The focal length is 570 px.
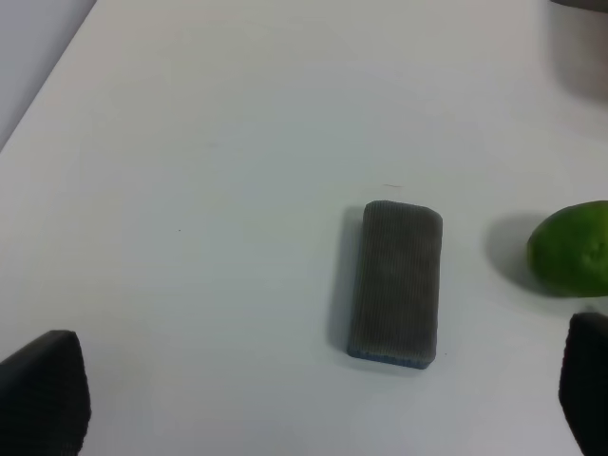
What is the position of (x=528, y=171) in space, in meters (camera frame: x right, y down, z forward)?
(0.152, -0.040, 0.388)

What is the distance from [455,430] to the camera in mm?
303

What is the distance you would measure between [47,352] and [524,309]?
306 mm

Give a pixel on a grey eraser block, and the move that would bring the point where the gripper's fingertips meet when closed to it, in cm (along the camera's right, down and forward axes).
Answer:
(395, 282), offset (5.0, -0.1, 21.4)

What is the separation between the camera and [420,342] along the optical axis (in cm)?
31.8

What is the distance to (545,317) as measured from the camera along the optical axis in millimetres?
347

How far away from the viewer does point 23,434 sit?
0.096m

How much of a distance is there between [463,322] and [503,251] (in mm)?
57

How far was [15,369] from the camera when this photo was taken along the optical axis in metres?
0.098

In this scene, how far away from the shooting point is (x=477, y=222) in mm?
376

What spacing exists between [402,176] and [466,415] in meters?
0.158

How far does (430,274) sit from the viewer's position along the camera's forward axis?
0.338 m

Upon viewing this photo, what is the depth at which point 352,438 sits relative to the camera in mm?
299

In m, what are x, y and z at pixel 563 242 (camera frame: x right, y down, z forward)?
(0.145, 0.006, 0.320)
